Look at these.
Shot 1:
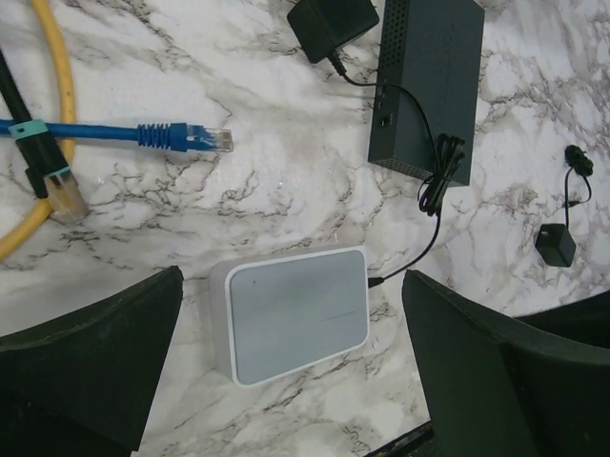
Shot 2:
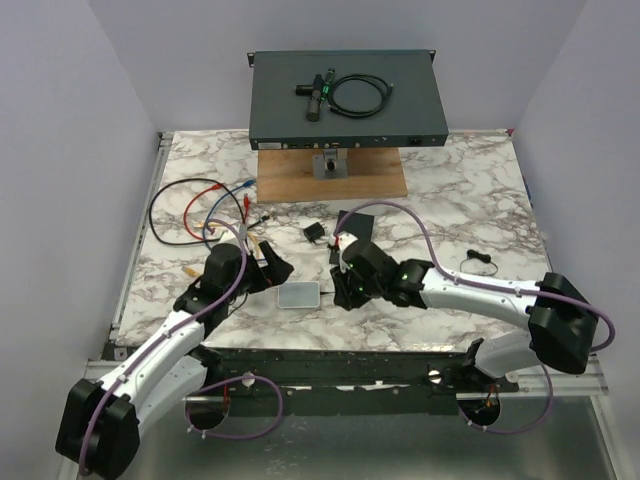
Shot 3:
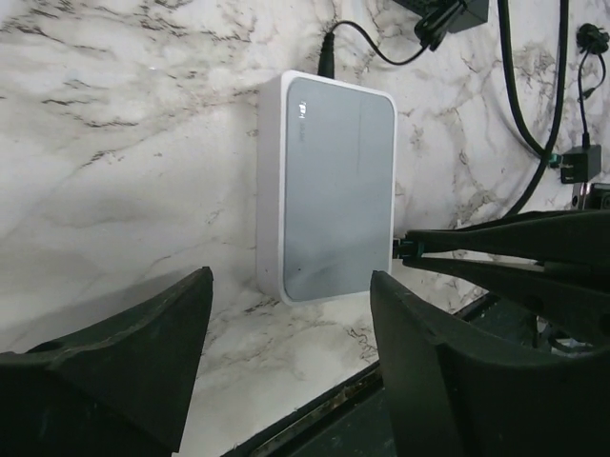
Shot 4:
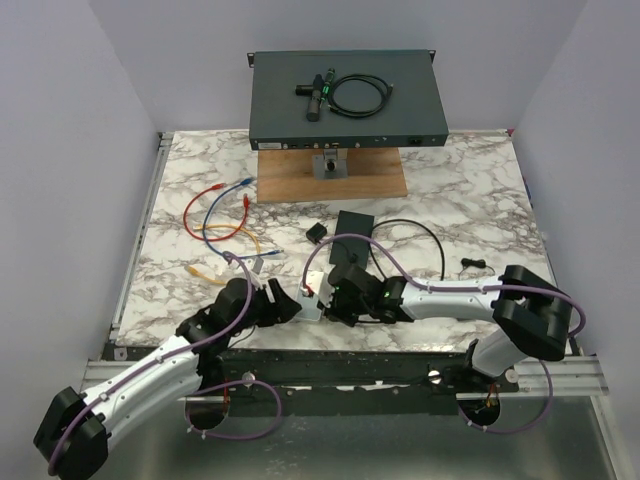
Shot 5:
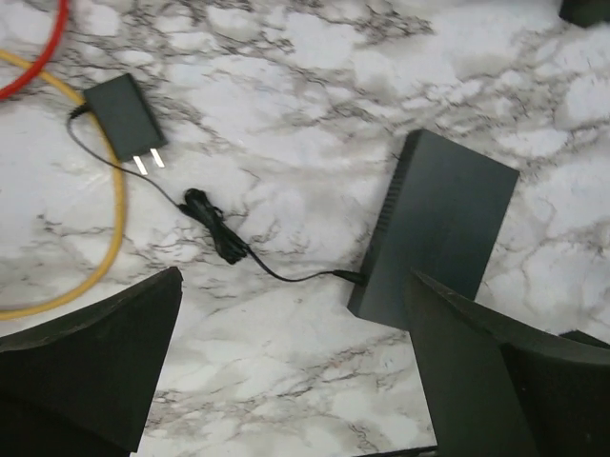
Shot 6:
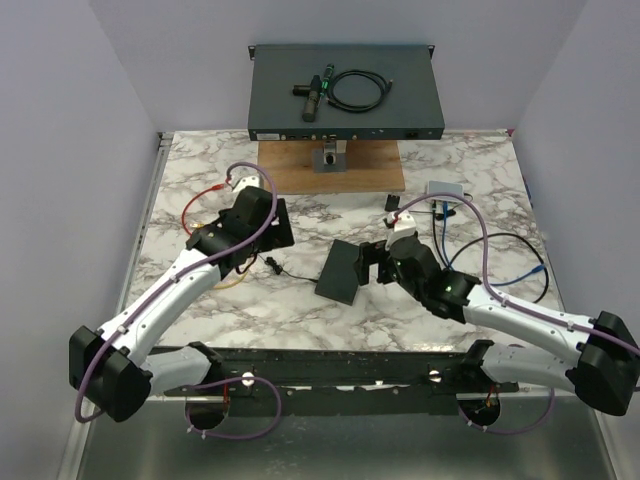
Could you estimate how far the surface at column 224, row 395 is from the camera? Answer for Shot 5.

12.1in.

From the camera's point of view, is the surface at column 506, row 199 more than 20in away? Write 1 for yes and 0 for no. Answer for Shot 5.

0

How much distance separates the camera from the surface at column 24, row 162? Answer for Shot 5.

10.2in.

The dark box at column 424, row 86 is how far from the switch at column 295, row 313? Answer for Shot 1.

7.7in.

